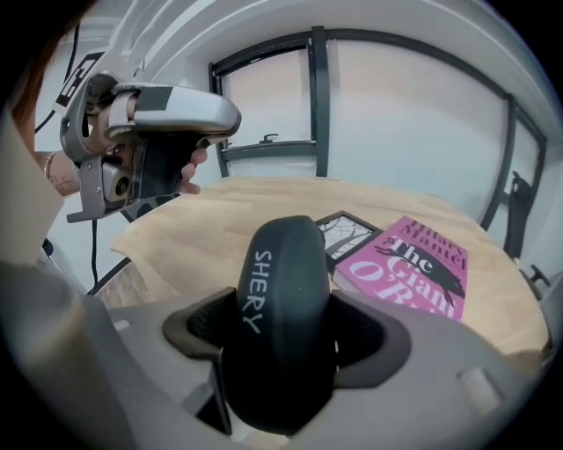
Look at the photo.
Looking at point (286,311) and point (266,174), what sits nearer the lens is point (286,311).
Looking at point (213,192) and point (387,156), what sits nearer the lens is point (213,192).
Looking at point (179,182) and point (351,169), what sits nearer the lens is point (179,182).
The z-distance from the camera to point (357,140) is 0.745 m.
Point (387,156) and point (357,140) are 0.243 m apart.
